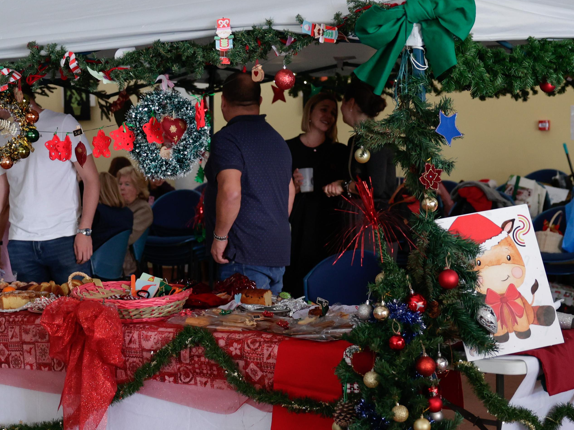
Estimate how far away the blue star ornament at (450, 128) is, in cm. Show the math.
Endpoints: (449, 115), (449, 145)
Real span ~ 9.0 cm
Apparent span = 145 - 115 = 30 px
Focal length ~ 890 px
Distance = focal length * real span / apparent span = 890 * 9.0 / 30 = 267.0 cm
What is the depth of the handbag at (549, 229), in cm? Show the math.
Endpoints: (558, 209), (558, 253)
Real span ~ 29.3 cm
Apparent span = 253 - 209 = 44 px
Distance = focal length * real span / apparent span = 890 * 29.3 / 44 = 592.7 cm
